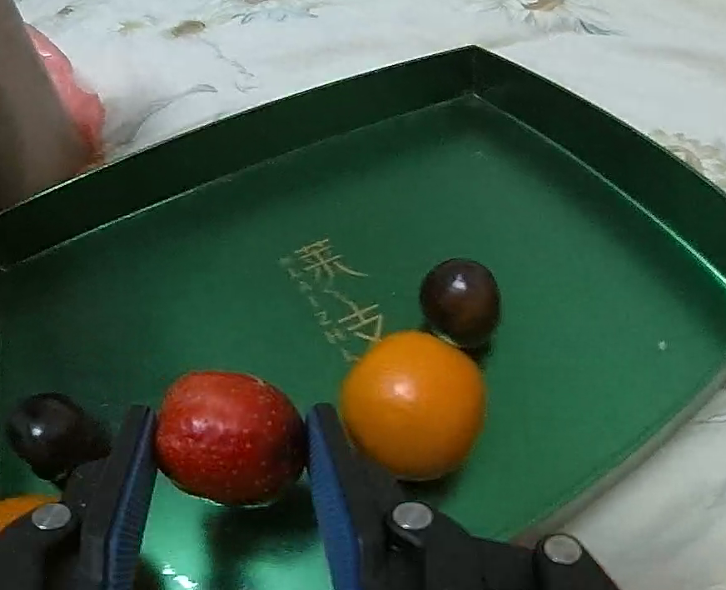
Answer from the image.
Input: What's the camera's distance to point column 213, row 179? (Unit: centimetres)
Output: 24.6 centimetres
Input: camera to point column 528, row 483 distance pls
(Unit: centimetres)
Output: 13.3 centimetres
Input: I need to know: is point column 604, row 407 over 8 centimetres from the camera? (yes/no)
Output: yes
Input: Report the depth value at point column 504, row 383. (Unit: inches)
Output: 6.2 inches
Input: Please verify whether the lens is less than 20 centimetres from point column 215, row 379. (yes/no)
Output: yes
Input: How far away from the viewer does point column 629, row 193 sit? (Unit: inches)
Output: 8.4 inches
